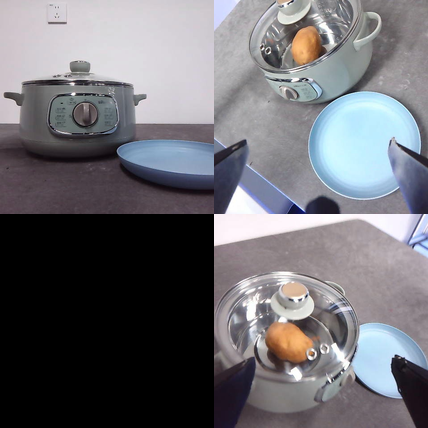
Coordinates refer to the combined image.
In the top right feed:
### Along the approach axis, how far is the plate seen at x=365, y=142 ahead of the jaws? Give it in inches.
Something like 8.3 inches.

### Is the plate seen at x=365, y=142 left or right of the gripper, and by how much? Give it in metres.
Probably 0.087 metres to the right.

